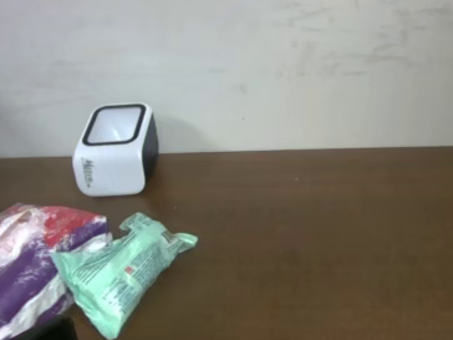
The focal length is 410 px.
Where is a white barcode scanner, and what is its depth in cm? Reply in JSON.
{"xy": [115, 156], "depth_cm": 50.7}
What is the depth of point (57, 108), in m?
0.63
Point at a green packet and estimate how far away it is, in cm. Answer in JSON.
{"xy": [110, 274], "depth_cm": 32.1}
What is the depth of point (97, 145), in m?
0.52
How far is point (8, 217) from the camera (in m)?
0.38
